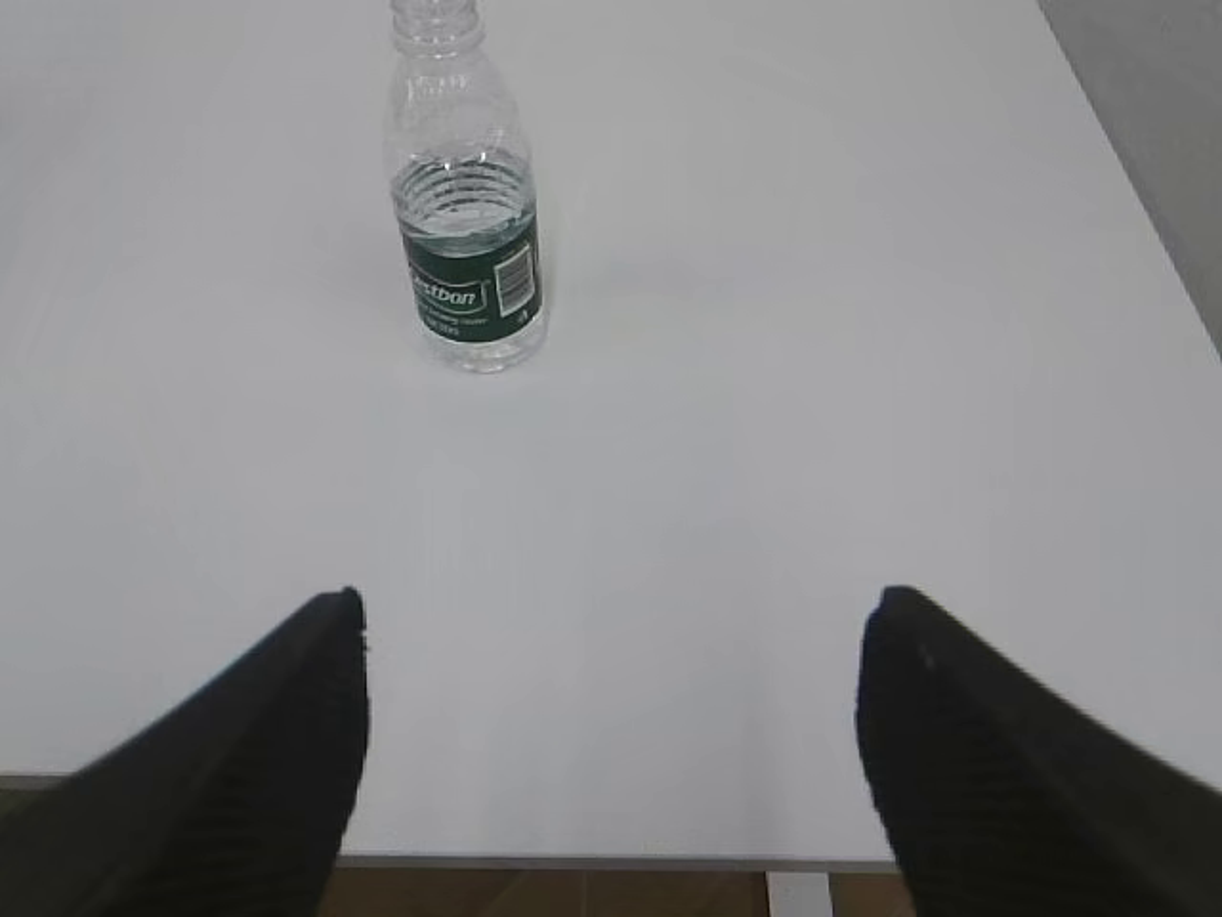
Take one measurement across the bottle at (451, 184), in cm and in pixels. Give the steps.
Physical span ≈ 5.7 cm
Opposite edges: (389, 191), (532, 177)
Span in the image = sqrt((532 - 389)^2 + (191 - 177)^2) = 144 px
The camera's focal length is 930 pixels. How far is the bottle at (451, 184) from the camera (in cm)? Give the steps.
Depth = focal length * physical span / span in the image = 930 * 5.7 / 144 = 36.8 cm
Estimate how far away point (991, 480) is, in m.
0.41
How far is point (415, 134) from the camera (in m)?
0.35
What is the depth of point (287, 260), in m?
0.49
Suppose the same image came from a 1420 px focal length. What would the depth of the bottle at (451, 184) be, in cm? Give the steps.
Depth = focal length * physical span / span in the image = 1420 * 5.7 / 144 = 56.2 cm
